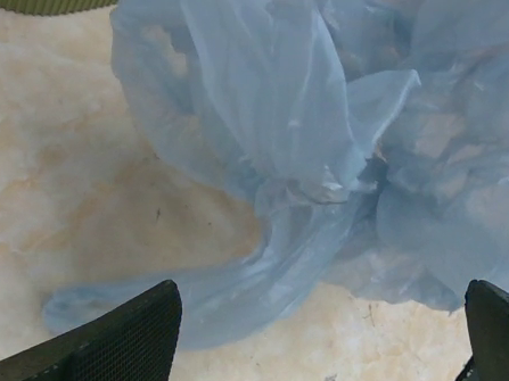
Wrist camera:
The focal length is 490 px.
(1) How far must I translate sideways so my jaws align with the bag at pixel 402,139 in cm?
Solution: 2.8 centimetres right
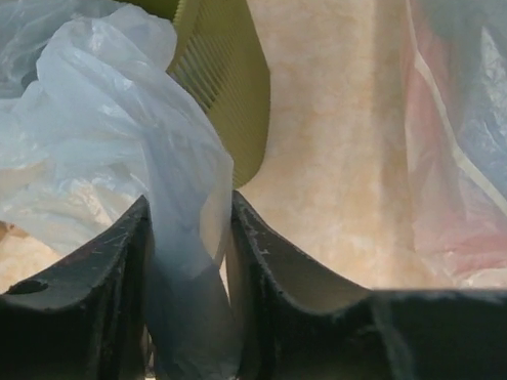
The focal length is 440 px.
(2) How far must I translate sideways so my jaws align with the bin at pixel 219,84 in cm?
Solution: 1.7 centimetres right
